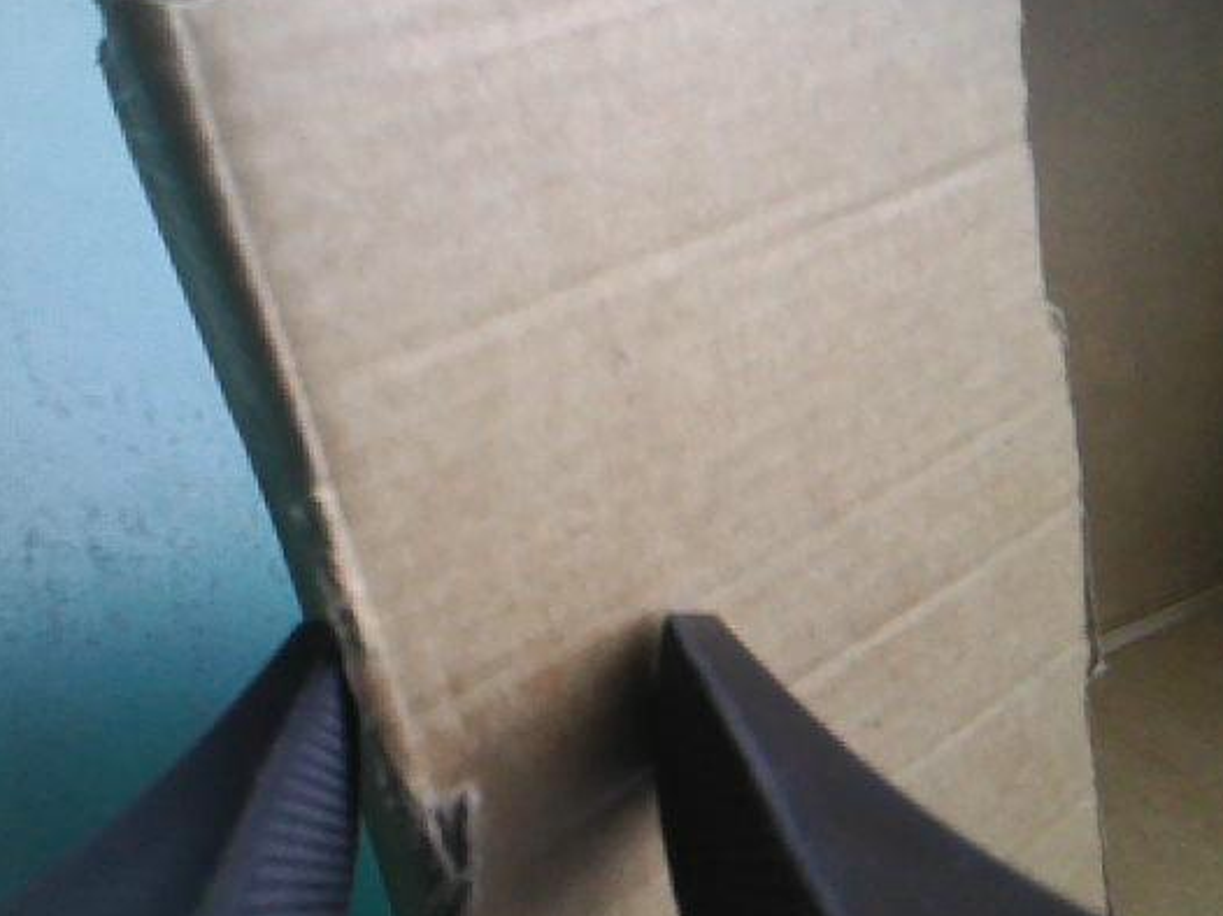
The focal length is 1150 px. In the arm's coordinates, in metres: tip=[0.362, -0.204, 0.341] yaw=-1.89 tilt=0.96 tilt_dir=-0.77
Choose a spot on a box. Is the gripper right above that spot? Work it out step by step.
Box: at (605, 363)
Where the gripper would land: (517, 700)
Offset right in the image ≈ -0.003 m
Offset up in the image ≈ 0.028 m
Image right, in the arm's axes = (cos(yaw), sin(yaw)) = (cos(-1.89), sin(-1.89)) = (-0.314, -0.949)
Image up, in the arm's axes = (-sin(yaw), cos(yaw)) = (0.949, -0.314)
Move = offset right × image right + offset up × image up = -0.003 × (-0.314, -0.949) + 0.028 × (0.949, -0.314) = (0.028, -0.006) m
Target = tip + move = (0.362, -0.204) + (0.028, -0.006) = (0.390, -0.210) m
Length of the move = √(0.028² + (-0.006)²) = 0.029 m
Lined up (within 0.02 m)? 0.029 ≥ 0.02, so no
